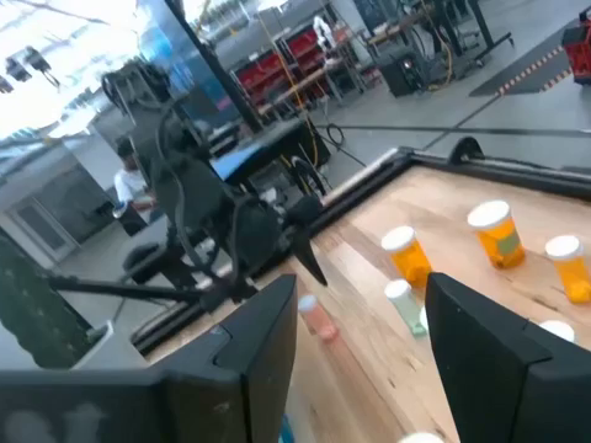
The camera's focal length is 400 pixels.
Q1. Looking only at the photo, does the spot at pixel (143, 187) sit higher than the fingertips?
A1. yes

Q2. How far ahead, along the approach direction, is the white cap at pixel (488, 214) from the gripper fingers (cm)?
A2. 32.0

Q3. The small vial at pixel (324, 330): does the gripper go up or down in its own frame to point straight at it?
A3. down

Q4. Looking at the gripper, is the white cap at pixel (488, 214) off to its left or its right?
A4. right

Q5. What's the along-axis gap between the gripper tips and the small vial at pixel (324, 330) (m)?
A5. 0.348

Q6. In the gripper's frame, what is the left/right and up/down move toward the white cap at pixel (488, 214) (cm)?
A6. right 17.1, down 8.7

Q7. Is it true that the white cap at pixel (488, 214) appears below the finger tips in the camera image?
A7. no

